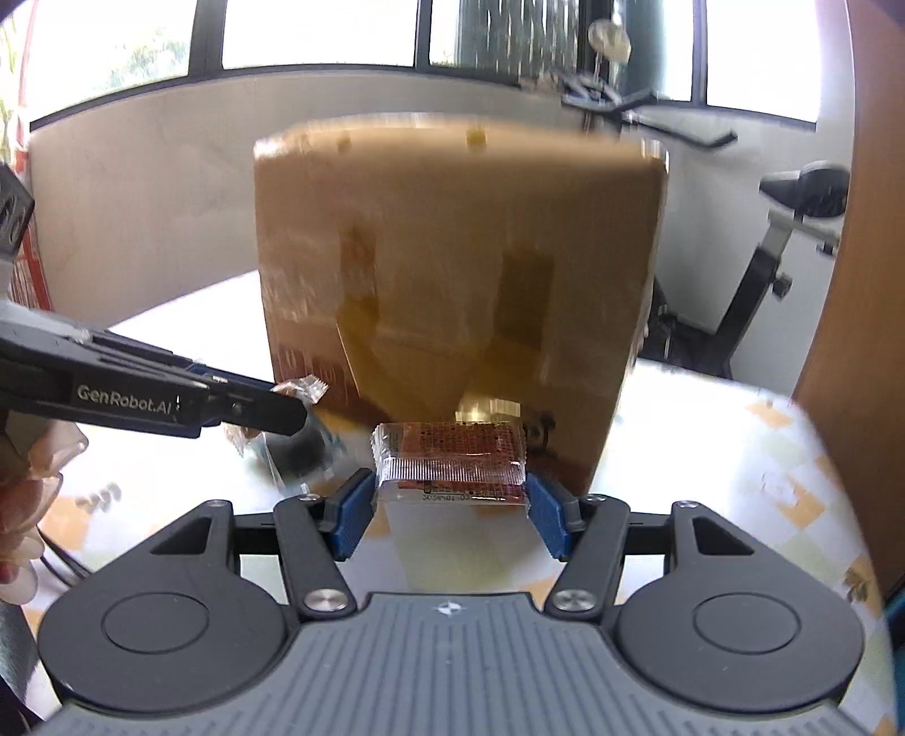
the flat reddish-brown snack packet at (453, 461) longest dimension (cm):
5.2
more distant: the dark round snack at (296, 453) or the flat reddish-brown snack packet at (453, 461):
dark round snack
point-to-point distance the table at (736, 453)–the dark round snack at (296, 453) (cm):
36.2
